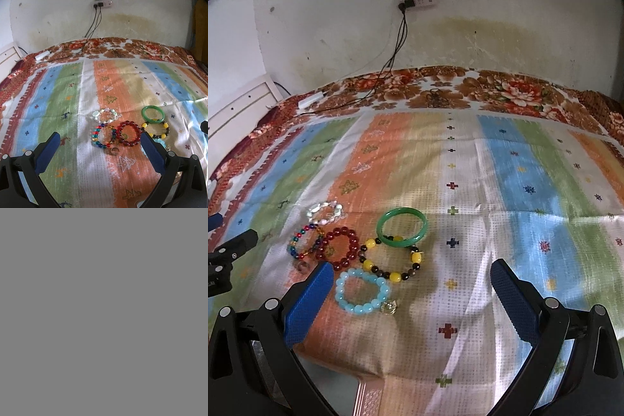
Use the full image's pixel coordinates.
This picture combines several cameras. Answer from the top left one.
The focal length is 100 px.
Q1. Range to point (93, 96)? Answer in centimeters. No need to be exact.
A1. 34 centimeters.

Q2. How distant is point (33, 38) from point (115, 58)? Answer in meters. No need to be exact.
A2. 0.88 meters.

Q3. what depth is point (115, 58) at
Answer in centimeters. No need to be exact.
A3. 59 centimeters.

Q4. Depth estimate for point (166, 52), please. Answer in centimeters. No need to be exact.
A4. 71 centimeters.

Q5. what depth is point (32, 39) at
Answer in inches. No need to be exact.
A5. 25 inches.

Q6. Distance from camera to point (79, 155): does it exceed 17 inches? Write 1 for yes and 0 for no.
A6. 0

